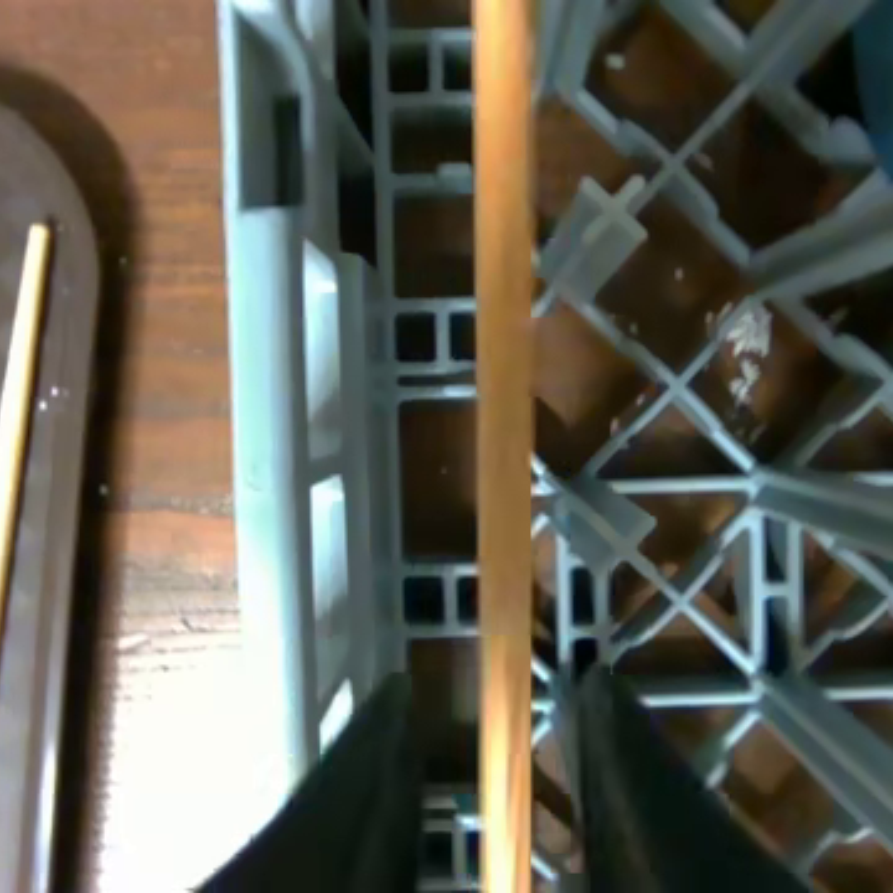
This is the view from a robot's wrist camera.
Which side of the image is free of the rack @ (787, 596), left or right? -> left
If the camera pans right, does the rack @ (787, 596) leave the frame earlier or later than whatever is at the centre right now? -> later
